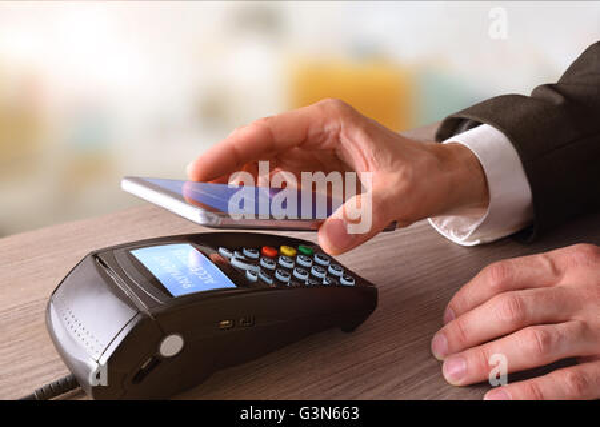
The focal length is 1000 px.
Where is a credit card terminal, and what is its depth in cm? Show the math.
Pixel: (194, 307)
Endpoints: (50, 334), (370, 283)
Size in the image = sqrt((370 - 50)^2 + (334 - 283)^2) = 324 px
Actual size: about 15.4 cm
Distance from the camera = focal length * actual size / size in the image = 1000 * 15.4 / 324 = 47.5 cm
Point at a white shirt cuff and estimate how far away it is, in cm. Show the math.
Pixel: (499, 187)
Endpoints: (483, 242), (500, 132)
Size in the image = sqrt((500 - 483)^2 + (242 - 132)^2) = 111 px
Actual size: about 6.8 cm
Distance from the camera = focal length * actual size / size in the image = 1000 * 6.8 / 111 = 61.3 cm
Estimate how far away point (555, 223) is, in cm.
61.1
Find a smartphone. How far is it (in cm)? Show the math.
Pixel: (236, 203)
Endpoints: (122, 187), (394, 224)
Size in the image = sqrt((394 - 122)^2 + (224 - 187)^2) = 275 px
Actual size: about 13.8 cm
Distance from the camera = focal length * actual size / size in the image = 1000 * 13.8 / 275 = 50.2 cm
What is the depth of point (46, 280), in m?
0.552
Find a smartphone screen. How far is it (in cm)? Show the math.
Pixel: (250, 199)
Endpoints: (140, 178), (338, 207)
Size in the image = sqrt((338 - 140)^2 + (207 - 178)^2) = 200 px
Actual size: about 10.3 cm
Distance from the camera = focal length * actual size / size in the image = 1000 * 10.3 / 200 = 51.5 cm
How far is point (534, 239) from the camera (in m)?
0.604
